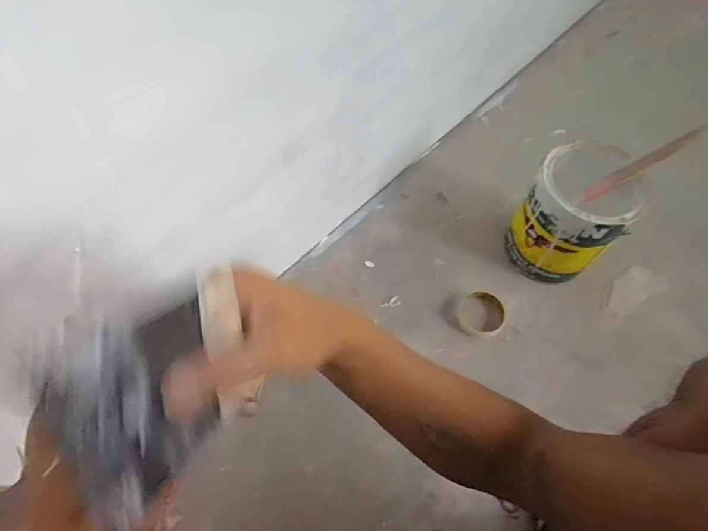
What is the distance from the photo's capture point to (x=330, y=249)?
0.85 metres

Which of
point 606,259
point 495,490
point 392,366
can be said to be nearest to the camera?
point 392,366

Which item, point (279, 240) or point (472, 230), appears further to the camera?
point (472, 230)

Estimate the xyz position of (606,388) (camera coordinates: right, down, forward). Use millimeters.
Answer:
(420, 205, 732)

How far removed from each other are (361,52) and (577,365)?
61.9 centimetres

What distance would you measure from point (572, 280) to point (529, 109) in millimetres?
474

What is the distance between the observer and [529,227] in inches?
29.74

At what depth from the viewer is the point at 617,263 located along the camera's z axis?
808mm

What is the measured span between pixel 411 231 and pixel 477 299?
184 mm

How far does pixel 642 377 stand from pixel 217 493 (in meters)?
0.70

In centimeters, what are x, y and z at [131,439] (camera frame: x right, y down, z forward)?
(-9.7, 7.6, 19.3)

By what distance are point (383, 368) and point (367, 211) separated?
0.60 meters

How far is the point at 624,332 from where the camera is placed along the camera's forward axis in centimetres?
76.7

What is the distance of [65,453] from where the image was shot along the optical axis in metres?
0.17

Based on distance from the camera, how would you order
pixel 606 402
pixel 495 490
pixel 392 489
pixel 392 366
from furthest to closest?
pixel 606 402, pixel 392 489, pixel 495 490, pixel 392 366

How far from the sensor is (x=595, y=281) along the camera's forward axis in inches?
31.60

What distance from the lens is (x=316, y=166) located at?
0.72 metres

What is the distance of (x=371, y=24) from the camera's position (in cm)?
58.2

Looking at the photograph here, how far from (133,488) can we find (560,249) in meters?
0.71

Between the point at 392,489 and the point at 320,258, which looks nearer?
the point at 392,489

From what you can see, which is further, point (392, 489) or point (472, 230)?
point (472, 230)

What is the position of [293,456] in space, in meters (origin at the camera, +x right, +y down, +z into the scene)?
(-0.093, 0.292, 0.672)

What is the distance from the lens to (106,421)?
0.18 meters
